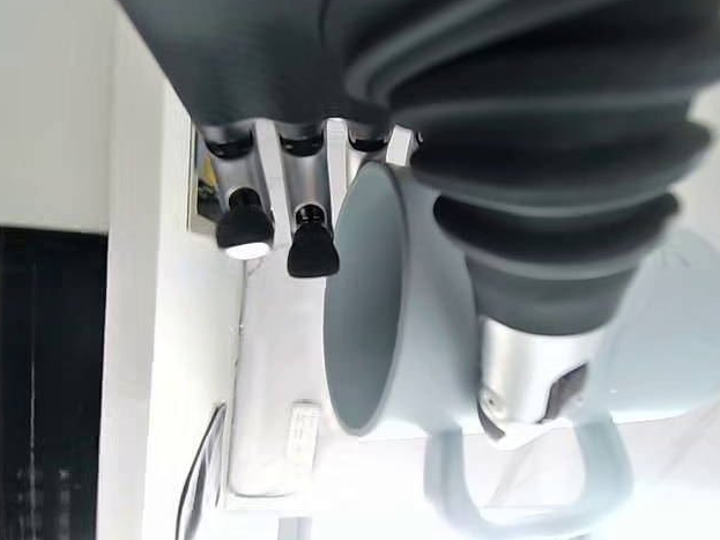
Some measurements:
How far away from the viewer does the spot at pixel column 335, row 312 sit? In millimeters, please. 171 mm
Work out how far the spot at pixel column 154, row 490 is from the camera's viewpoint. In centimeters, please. 36.6 cm
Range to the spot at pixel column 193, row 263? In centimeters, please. 43.8 cm
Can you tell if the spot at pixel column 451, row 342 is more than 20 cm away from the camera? no
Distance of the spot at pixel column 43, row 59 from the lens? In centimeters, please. 33.5 cm
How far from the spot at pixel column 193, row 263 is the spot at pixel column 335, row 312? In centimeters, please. 32.8 cm
